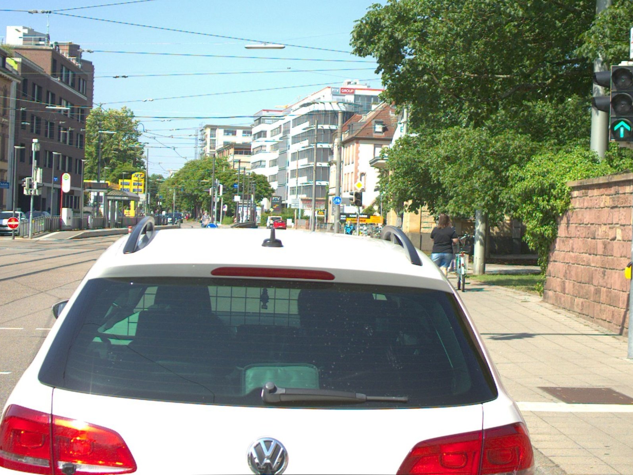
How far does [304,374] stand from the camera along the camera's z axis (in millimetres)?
3623

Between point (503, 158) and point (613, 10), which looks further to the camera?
point (503, 158)

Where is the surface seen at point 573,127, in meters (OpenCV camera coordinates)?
(7.49, -3.18, 39.58)

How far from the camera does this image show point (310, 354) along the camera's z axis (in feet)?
12.4

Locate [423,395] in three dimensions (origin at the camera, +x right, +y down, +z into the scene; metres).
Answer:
(0.30, 0.44, 3.82)

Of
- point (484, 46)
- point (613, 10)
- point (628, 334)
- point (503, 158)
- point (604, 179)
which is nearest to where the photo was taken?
point (628, 334)

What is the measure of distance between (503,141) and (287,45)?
20962 millimetres

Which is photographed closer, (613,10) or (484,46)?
(613,10)

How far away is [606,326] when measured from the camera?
19166mm

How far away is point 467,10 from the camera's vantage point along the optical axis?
24.7 m

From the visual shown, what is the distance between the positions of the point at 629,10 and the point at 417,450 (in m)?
20.7

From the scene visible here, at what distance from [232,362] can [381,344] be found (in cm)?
45

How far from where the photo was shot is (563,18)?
2573 centimetres

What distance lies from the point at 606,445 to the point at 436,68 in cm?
1967

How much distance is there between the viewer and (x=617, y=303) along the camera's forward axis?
18.8 metres

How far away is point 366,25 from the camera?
2777cm

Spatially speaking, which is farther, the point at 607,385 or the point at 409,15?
the point at 409,15

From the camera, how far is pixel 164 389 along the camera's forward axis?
382cm

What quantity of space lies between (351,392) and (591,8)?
76.4 ft

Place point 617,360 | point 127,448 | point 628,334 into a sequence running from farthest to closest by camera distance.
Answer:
point 628,334 > point 617,360 > point 127,448

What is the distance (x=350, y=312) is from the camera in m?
3.84

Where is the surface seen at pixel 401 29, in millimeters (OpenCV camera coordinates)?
(1737, -4210, 27635)

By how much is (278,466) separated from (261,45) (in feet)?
180
